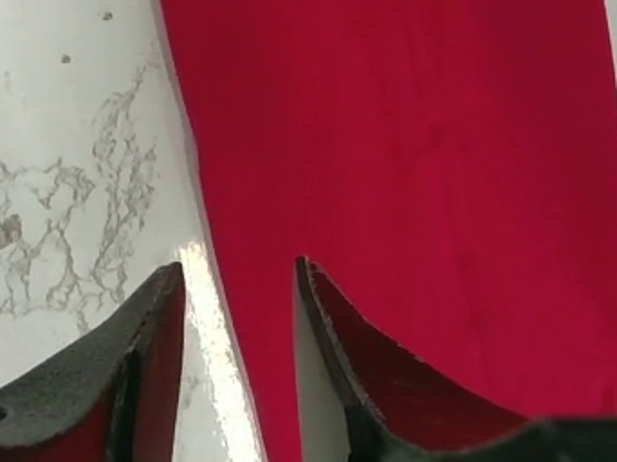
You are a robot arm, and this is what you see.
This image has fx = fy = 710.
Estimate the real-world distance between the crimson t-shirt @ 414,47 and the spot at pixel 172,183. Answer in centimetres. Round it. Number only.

12

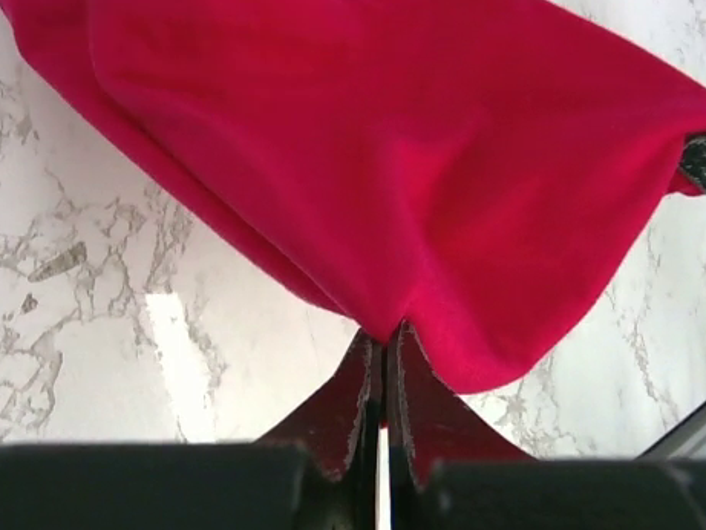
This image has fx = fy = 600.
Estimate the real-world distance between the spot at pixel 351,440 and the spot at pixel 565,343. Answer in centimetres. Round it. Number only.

43

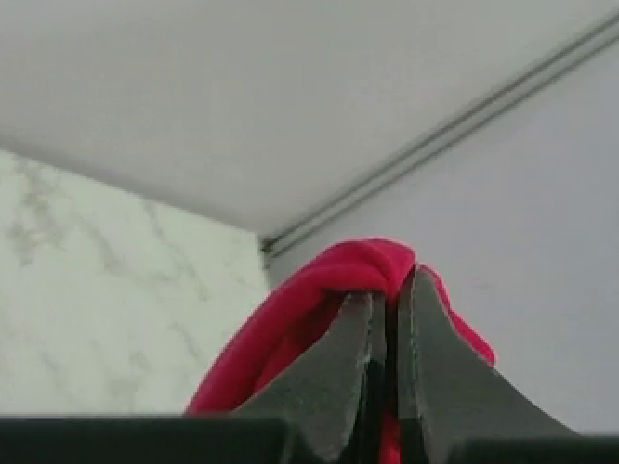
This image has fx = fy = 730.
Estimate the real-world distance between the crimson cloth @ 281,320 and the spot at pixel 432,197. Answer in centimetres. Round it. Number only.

88

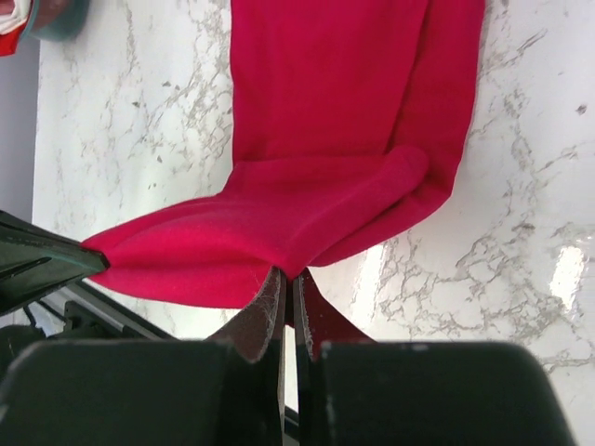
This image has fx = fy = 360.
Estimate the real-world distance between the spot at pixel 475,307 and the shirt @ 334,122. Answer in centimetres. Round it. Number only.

18

